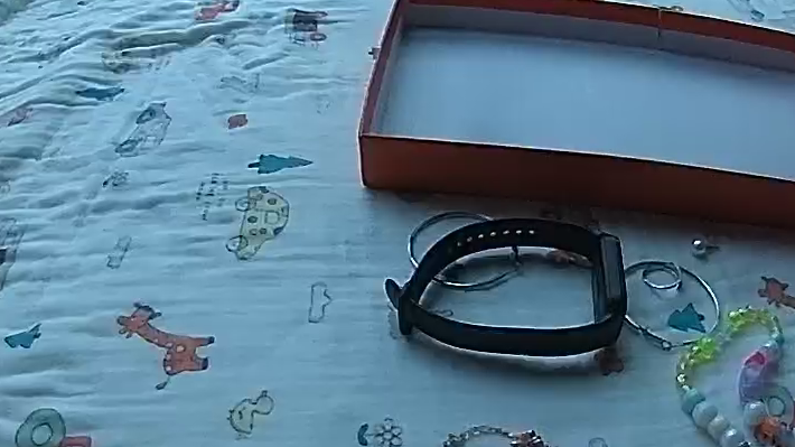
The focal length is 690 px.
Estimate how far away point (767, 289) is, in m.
0.28
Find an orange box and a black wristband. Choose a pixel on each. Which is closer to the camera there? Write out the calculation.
Orange box: pixel (497, 93), depth: about 39.5 cm
Black wristband: pixel (578, 240), depth: about 28.8 cm
Depths: 28.8 < 39.5
Closer: black wristband
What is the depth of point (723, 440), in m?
0.22
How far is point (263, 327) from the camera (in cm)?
28.4
